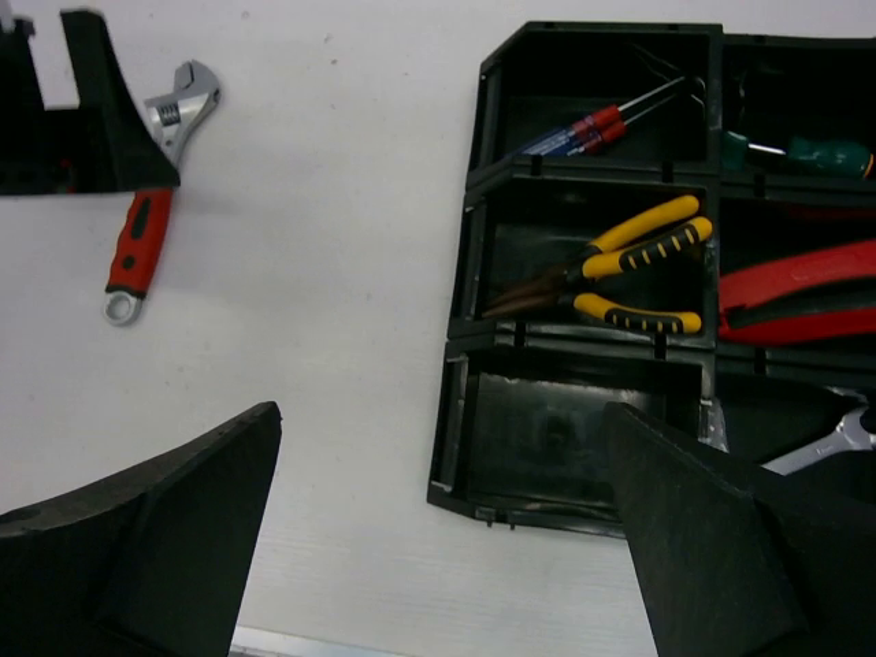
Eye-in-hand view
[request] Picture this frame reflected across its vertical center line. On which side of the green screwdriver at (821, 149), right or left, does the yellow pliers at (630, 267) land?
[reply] Right
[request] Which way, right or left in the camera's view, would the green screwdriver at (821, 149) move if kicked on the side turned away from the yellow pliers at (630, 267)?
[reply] Left
